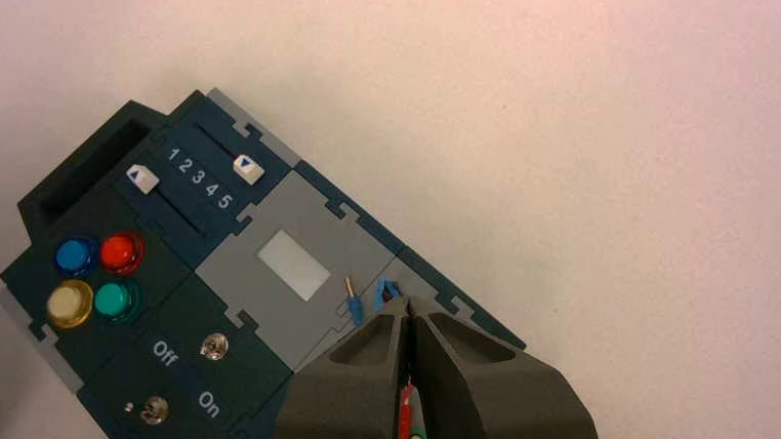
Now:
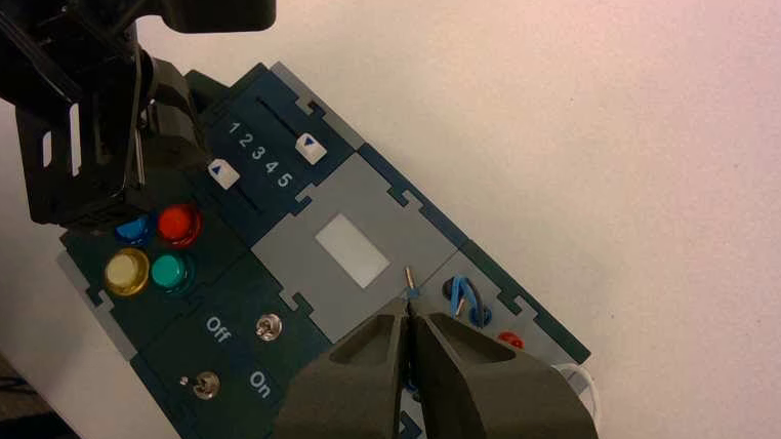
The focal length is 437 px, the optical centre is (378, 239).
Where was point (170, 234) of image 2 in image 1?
[113, 262]
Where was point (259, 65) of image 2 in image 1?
[196, 92]
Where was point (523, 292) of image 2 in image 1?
[459, 293]
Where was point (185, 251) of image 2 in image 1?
[128, 278]
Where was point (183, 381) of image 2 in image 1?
[129, 407]
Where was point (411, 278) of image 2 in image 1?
[351, 287]
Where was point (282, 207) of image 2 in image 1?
[223, 228]
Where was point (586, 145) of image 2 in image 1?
[520, 148]
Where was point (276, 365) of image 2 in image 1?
[224, 384]
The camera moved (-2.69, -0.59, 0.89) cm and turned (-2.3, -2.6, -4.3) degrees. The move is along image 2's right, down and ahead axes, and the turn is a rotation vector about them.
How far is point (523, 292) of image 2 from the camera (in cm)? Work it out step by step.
Match in image 1: (459, 293)
Lens distortion: small
Without the rotation = (459, 293) rotated by (2.3, 2.6, 4.3) degrees = (476, 282)
Shift in x = 476 - 523 = -47 px
Pixels from centre = 476 - 378 = 98 px
Depth = (focal length * move right - pixels from centre * move ahead) / shift = (437 * (-2.69) - 98 * 0.89) / (-47) = (-1175.53 - 87.22) / (-47) = -1262.75 / (-47) = 26.9 cm
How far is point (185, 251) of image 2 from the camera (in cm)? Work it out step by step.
Match in image 1: (128, 278)
Lens distortion: small
Without the rotation = (128, 278) rotated by (2.3, 2.6, 4.3) degrees = (153, 242)
Shift in x = 153 - 185 = -32 px
Pixels from centre = 153 - 378 = -225 px
Depth = (focal length * move right - pixels from centre * move ahead) / shift = (437 * (-2.69) - (-225) * 0.89) / (-32) = (-1175.53 - (-200.25)) / (-32) = -975.28 / (-32) = 30.5 cm
